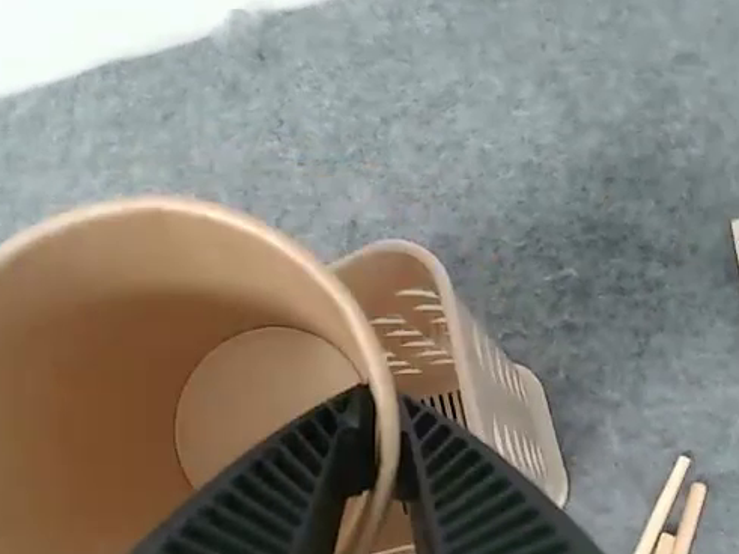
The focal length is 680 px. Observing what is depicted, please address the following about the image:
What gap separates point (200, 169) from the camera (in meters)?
0.418

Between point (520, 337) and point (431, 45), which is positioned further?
point (431, 45)

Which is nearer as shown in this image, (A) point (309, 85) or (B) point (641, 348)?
(B) point (641, 348)

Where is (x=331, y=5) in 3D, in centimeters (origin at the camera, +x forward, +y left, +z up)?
(41.5, 2.2, 16.2)

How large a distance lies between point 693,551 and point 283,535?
225 mm

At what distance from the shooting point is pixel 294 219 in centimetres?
38.0

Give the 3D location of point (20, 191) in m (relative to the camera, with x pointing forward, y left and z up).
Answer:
(0.474, 0.230, 0.056)

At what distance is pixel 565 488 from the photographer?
0.911 ft

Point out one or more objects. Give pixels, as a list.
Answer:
- cup (95, 374)

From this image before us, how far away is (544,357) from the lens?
11.88 inches

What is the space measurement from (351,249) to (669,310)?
0.529ft

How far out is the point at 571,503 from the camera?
0.912ft

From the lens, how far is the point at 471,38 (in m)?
0.369

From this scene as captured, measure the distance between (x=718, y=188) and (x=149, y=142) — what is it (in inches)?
12.98

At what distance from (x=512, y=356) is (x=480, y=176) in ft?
0.309

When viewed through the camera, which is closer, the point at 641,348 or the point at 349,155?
the point at 641,348

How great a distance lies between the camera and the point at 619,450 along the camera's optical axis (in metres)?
0.277

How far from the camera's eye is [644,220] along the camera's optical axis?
0.303 metres
